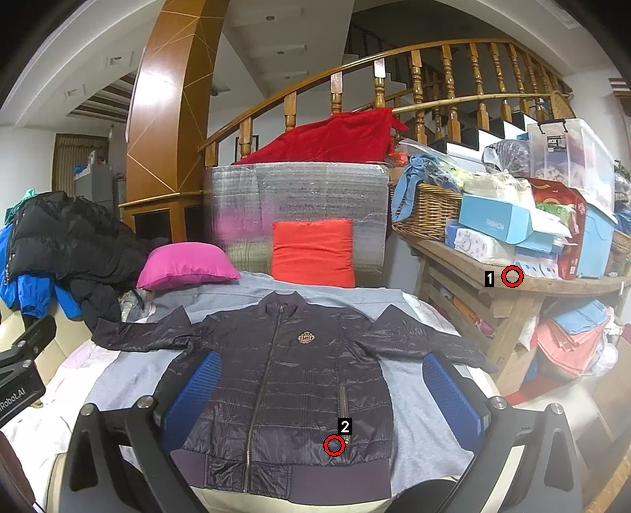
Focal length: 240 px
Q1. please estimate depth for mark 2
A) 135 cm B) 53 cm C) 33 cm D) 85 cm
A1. C

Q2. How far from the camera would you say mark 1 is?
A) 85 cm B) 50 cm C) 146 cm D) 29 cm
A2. B

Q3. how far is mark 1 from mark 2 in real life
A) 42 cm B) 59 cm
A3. B

